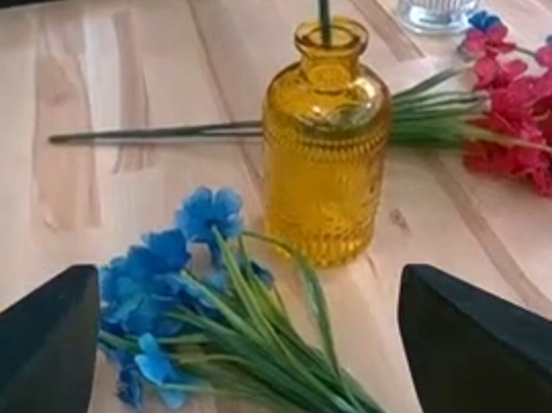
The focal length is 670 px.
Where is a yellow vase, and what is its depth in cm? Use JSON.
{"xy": [326, 109], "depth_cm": 31.2}
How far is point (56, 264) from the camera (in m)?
0.379
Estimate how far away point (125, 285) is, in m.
0.323
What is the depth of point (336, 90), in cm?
31.2
